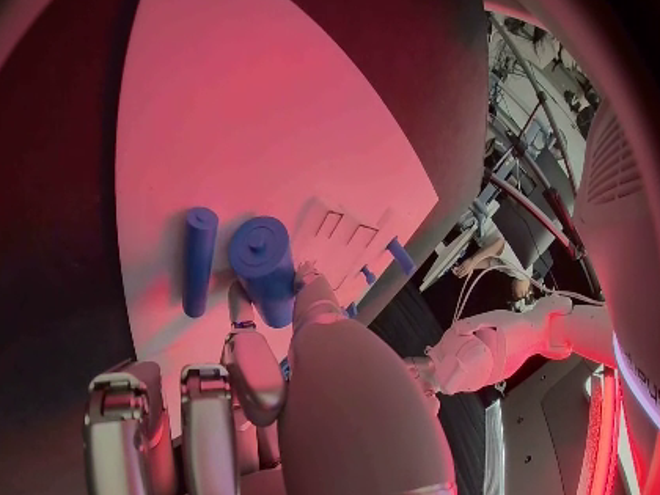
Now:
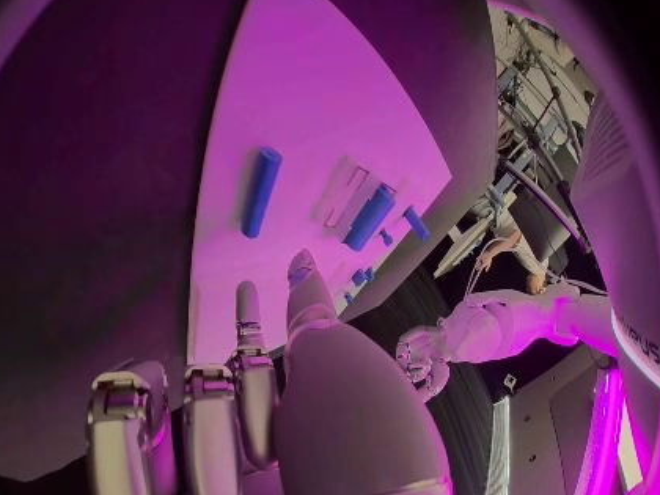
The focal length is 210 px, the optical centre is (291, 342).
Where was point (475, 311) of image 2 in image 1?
[465, 340]
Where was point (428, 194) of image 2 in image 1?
[412, 221]
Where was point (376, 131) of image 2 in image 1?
[351, 160]
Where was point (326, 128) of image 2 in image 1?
[283, 165]
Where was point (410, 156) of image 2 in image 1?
[394, 184]
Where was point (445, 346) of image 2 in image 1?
[434, 378]
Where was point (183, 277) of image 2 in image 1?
[130, 358]
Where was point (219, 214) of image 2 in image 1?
[154, 294]
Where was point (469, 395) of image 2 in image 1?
[460, 405]
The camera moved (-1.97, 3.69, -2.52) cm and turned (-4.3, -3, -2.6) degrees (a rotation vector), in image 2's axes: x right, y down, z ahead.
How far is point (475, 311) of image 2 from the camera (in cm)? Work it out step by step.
Same point in image 1: (465, 340)
Lens distortion: too large to triangulate
Depth by eye ≈ 30.6 cm
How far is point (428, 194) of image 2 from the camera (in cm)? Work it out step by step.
Same point in image 1: (412, 221)
Lens distortion: too large to triangulate
Depth by eye ≈ 26.4 cm
